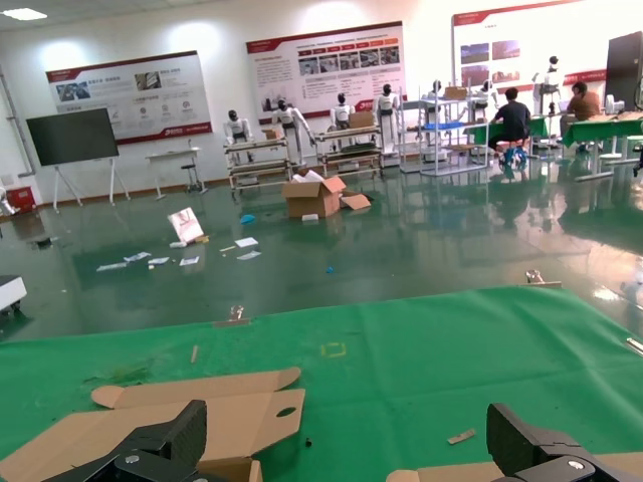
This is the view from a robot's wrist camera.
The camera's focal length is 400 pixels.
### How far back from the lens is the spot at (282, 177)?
6.82 metres.

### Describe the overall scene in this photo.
A large indoor room with a shiny green floor has posters on its white walls, several humanoid robots along the back, and people seated at tables on the right. In the foreground, dark gripper parts and cardboard appear over a green-covered surface. An open cardboard box and scattered papers lie on the floor in between.

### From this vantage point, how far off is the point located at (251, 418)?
0.47 metres.

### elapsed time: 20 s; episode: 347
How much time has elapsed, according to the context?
The elapsed time is 20 s.

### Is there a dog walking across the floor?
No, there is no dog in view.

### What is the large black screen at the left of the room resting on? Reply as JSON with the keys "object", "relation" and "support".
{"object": "large black screen", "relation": "on", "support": "white stand with legs"}

